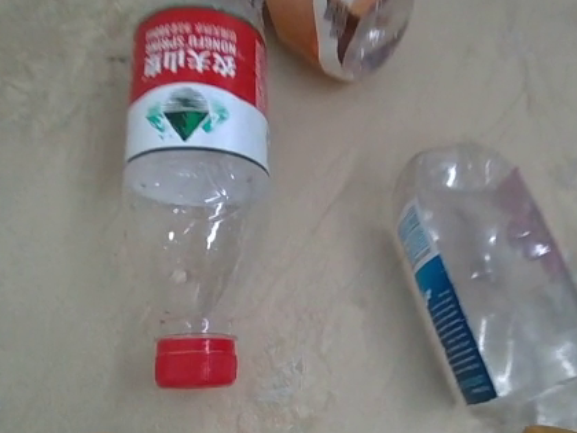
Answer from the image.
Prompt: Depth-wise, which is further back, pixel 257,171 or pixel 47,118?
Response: pixel 47,118

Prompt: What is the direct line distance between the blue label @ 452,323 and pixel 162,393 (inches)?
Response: 5.0

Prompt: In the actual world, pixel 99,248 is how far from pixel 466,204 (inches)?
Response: 6.7

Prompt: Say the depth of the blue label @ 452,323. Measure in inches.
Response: 8.6

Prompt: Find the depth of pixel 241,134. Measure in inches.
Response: 8.7

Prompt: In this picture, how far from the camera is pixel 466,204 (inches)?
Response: 9.3

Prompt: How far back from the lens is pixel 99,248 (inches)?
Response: 10.0

